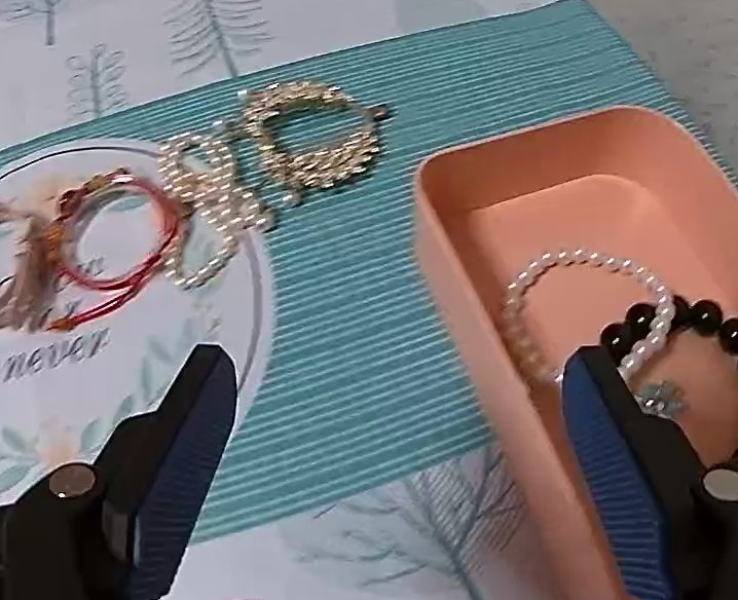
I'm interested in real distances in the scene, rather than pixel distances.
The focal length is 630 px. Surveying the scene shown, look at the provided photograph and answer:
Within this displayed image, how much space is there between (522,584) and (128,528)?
17.0cm

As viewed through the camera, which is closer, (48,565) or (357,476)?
(48,565)

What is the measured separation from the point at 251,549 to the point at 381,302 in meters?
0.111

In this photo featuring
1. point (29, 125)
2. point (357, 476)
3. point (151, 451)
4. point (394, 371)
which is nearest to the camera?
point (151, 451)

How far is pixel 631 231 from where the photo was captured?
272 mm

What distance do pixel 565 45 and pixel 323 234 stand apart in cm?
19.3

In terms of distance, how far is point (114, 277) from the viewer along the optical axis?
0.265 metres

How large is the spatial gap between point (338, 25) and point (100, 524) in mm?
335

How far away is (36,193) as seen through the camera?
0.952ft

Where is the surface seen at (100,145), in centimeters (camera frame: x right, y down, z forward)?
(-14.3, -7.7, 30.5)

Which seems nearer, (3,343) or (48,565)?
(48,565)

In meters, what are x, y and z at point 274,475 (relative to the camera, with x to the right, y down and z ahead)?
(-0.034, 0.065, 0.225)

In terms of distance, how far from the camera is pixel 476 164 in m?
0.251

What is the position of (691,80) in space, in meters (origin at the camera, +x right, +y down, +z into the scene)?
(0.252, -0.163, 0.425)

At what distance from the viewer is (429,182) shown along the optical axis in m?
0.243

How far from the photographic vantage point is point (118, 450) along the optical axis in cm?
8.8

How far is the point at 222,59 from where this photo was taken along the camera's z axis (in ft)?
1.103

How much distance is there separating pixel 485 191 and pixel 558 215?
1.46 inches

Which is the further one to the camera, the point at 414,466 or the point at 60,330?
the point at 60,330

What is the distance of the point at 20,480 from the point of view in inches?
8.67

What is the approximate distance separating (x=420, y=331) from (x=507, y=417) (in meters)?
0.058

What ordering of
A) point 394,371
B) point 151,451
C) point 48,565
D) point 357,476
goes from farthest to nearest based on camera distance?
point 394,371 → point 357,476 → point 151,451 → point 48,565

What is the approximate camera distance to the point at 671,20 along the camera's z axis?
1.301ft
